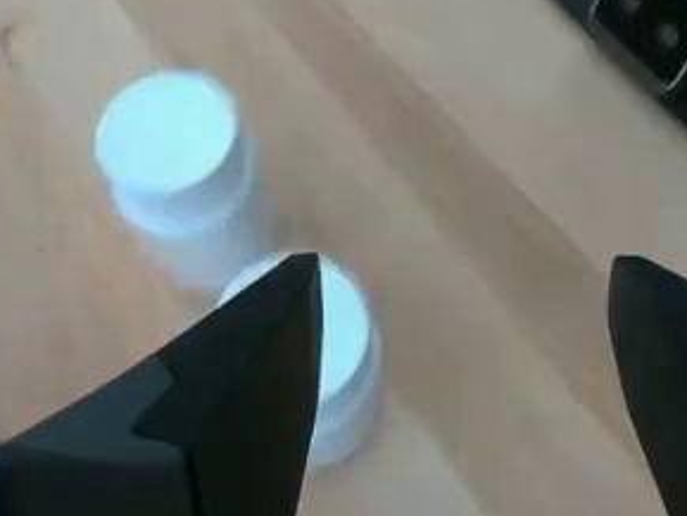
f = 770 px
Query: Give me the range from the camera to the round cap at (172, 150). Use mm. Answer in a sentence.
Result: The depth of the round cap at (172, 150) is 186 millimeters.
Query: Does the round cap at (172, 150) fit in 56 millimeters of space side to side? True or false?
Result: true
